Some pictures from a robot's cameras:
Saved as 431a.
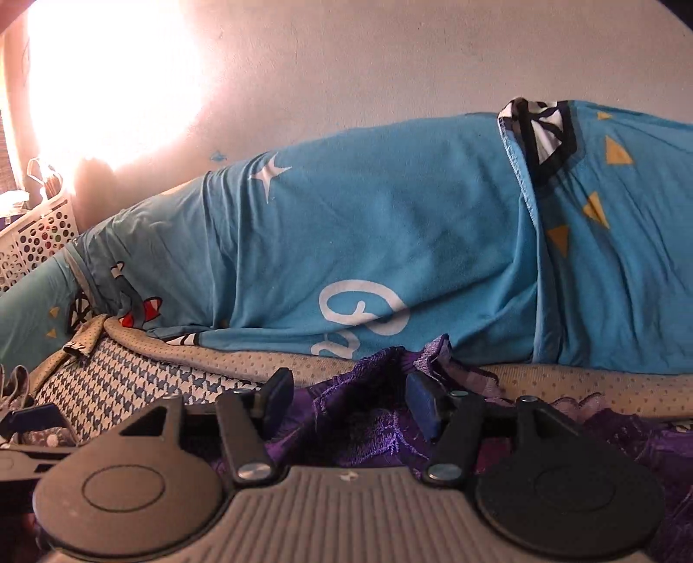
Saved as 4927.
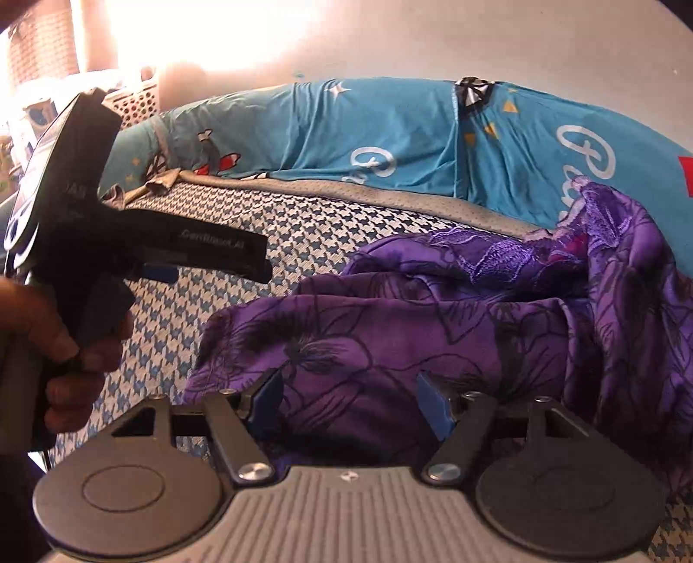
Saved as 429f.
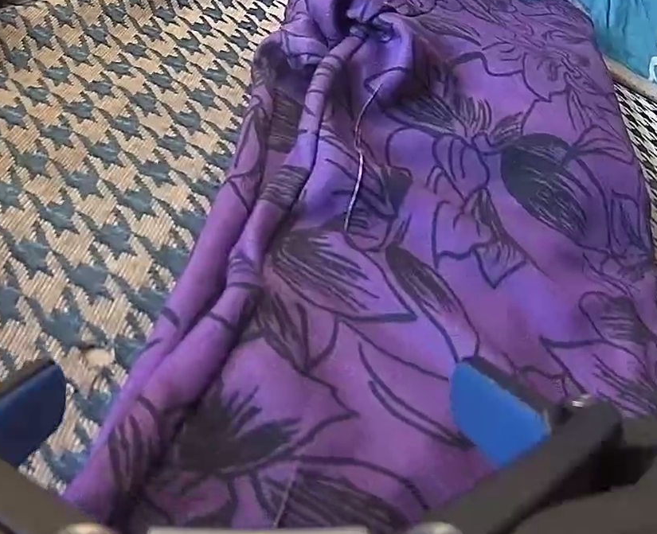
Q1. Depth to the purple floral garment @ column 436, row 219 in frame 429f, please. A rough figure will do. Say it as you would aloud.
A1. Twenty-five centimetres

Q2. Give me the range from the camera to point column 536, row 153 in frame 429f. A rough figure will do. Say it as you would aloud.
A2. Thirty centimetres

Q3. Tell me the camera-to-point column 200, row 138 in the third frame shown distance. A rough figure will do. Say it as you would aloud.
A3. Twenty-seven centimetres

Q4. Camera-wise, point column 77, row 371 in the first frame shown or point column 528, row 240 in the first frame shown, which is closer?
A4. Point column 528, row 240 in the first frame shown

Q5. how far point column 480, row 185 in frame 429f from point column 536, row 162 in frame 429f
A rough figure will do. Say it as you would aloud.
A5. Four centimetres

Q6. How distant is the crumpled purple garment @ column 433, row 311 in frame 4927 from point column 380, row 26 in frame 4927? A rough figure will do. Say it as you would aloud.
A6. Forty-eight centimetres

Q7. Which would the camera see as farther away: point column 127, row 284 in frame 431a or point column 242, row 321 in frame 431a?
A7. Point column 127, row 284 in frame 431a

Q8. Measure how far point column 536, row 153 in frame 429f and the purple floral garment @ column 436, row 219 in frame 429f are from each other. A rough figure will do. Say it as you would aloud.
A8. Nine centimetres

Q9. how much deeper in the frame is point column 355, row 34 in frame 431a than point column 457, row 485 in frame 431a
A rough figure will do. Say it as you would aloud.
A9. Sixteen centimetres

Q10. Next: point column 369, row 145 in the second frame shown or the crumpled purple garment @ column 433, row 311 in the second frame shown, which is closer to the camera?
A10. The crumpled purple garment @ column 433, row 311 in the second frame shown

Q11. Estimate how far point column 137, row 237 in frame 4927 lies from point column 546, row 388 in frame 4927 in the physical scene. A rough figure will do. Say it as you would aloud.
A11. Twenty-four centimetres

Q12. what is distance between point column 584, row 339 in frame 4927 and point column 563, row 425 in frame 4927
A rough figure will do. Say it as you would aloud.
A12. Thirteen centimetres

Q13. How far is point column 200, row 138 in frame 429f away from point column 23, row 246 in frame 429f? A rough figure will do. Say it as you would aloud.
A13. Eleven centimetres

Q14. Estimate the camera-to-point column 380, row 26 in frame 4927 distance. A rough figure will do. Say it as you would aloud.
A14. Thirty-eight centimetres

